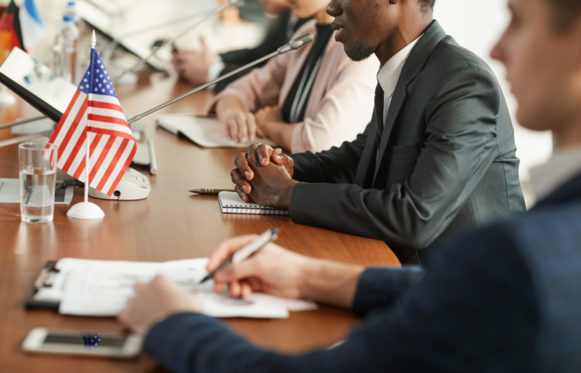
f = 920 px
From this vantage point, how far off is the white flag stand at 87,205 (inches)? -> About 56.3 inches.
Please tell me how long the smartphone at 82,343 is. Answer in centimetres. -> It's about 13.1 centimetres long.
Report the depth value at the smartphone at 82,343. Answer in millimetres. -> 1033 millimetres.
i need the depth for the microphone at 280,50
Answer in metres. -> Maybe 1.618 metres.
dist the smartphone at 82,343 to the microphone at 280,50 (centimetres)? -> The distance is about 75.1 centimetres.
